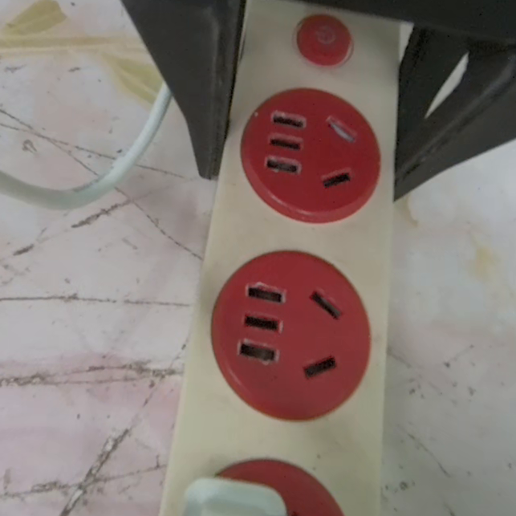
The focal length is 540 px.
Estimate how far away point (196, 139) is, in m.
0.143
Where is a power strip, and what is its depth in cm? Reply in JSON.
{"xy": [293, 34], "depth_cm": 15.7}
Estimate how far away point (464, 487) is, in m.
0.149
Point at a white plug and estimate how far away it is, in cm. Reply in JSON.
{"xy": [229, 509], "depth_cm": 9.5}
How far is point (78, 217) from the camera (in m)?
0.170
